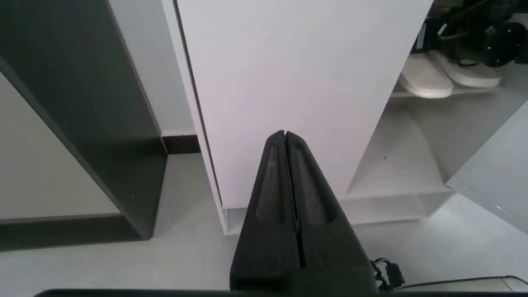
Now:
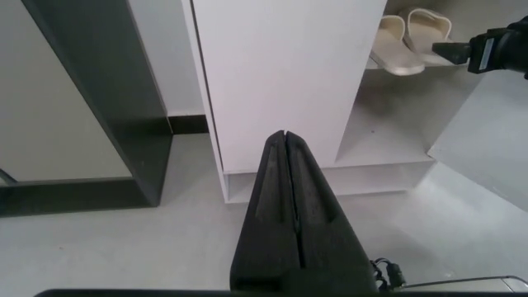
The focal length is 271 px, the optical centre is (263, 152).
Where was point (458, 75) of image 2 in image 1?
[486, 103]
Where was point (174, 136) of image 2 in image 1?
[169, 156]
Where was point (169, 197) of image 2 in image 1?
[163, 228]
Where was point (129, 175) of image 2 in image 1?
[117, 211]
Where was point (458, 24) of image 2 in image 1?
hidden
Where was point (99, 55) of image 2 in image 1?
[78, 84]
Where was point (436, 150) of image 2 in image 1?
[456, 181]
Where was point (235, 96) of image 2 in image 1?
[236, 133]
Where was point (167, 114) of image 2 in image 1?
[161, 133]
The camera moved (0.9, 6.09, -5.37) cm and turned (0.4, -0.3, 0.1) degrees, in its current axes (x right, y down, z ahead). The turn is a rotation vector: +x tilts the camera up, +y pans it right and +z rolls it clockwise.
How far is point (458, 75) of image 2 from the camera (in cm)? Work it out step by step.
In image 1: (486, 103)
Lens distortion: small
Corrected for the turn = (486, 103) rotated by (-0.4, 0.3, -0.1) degrees = (488, 104)
Parallax in x = 488 - 458 = 30 px
Pixels from centre = 488 - 263 = 225 px
Depth = (focal length * move right - pixels from centre * move ahead) / parallax = (271 * 0.9 - 225 * (-5.37)) / 30 = (243.9 - (-1208.25)) / 30 = 1452.15 / 30 = 48.4 cm
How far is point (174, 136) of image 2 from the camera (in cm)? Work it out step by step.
In image 1: (169, 156)
Lens distortion: small
Corrected for the turn = (169, 156) rotated by (-0.4, 0.3, -0.1) degrees = (171, 158)
Parallax in y = 158 - 136 = 22 px
Pixels from centre = 158 - 152 = 6 px
Depth = (focal length * move down - pixels from centre * move ahead) / parallax = (271 * 6.09 - 6 * (-5.37)) / 22 = (1650.39 - (-32.22)) / 22 = 1682.61 / 22 = 76.5 cm
